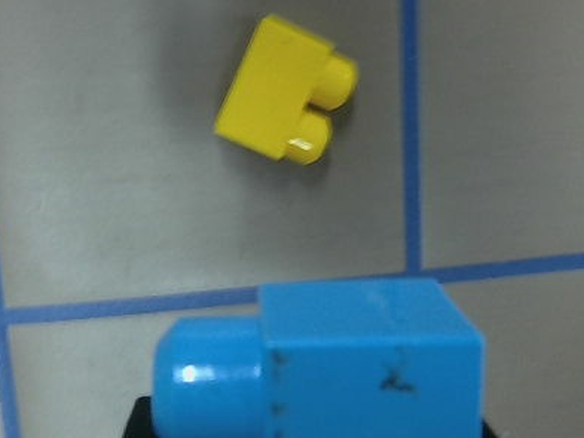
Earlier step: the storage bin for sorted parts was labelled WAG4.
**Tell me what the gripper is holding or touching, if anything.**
It appears to be holding a blue toy brick.

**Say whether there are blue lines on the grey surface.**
Yes, blue lines run across the grey surface.

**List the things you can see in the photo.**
There is a yellow toy brick, a blue toy brick, a grey surface with blue lines, and small dark parts at the bottom edge.

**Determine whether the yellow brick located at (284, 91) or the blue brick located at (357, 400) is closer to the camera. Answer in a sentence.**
Comparing the yellow brick located at (284, 91) and the blue brick located at (357, 400), the smaller distance from the camera belongs to the blue brick.

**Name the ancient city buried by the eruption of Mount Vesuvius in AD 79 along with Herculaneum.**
Pompeii

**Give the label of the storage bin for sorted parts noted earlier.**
WAG4

